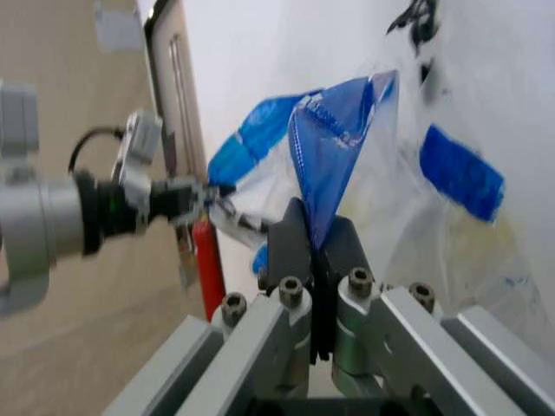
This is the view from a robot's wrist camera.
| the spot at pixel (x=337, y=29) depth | 22 inches. |
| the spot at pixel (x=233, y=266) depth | 38 inches. |
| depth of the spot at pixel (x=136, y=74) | 82 inches. |
